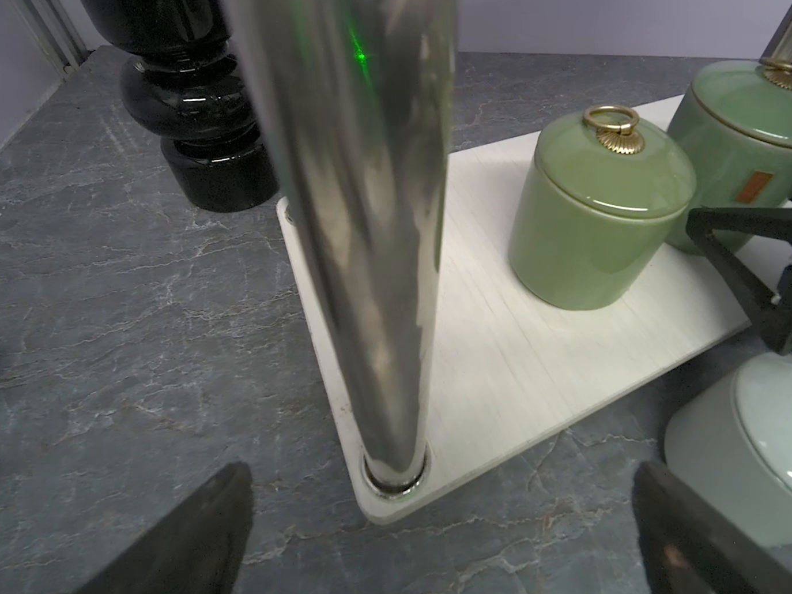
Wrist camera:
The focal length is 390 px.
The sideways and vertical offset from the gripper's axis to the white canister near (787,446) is 151 millimeters to the right and 51 millimeters down.
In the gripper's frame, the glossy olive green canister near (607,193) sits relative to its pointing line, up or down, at 38 millimeters up.
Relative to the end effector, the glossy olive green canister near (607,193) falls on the right.
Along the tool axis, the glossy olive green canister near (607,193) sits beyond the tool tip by 100 millimeters.
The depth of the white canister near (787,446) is 165 millimeters.
